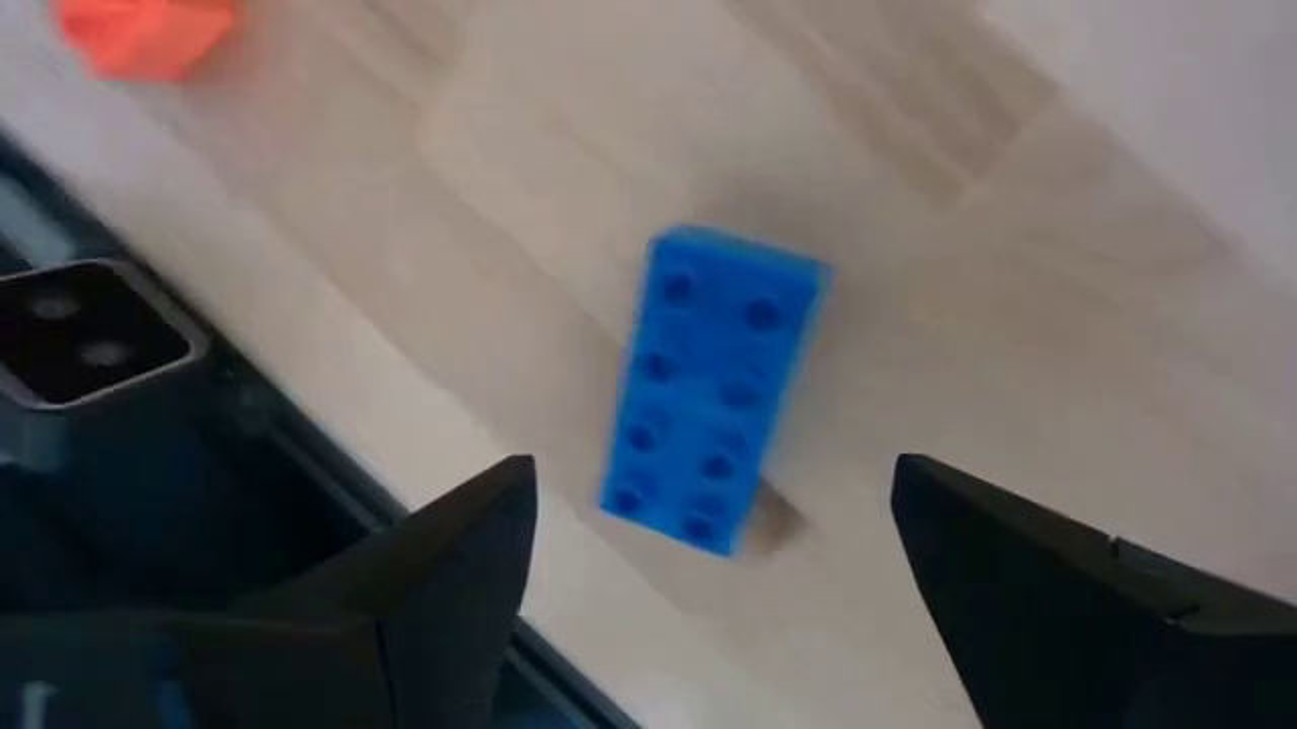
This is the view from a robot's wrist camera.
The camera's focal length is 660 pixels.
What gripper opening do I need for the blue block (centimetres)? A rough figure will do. 3
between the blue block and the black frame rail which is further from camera black frame rail
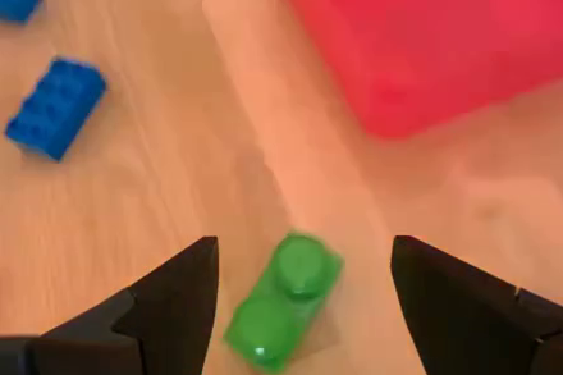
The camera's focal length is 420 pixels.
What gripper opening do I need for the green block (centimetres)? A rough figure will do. 3
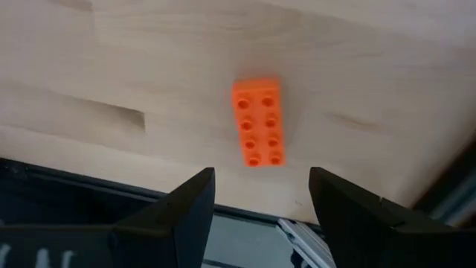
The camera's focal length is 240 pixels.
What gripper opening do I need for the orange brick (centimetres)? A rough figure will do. 3
